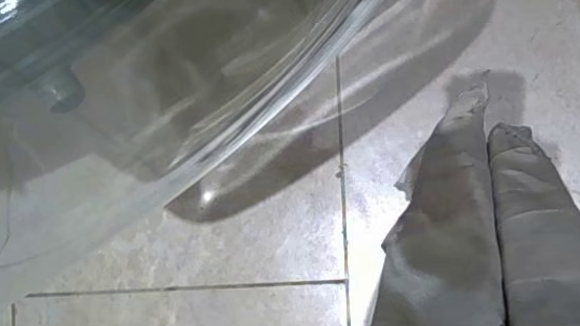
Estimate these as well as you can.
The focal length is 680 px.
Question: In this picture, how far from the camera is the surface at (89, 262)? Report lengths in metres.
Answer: 0.716 metres.

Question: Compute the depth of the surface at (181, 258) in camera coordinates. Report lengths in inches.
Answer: 27.5 inches.

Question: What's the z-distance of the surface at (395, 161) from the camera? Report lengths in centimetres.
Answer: 66.6 centimetres.

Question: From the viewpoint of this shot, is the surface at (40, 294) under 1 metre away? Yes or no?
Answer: Yes.

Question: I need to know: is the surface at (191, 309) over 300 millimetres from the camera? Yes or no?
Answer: Yes.

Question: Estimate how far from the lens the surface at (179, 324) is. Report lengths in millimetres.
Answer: 693 millimetres.

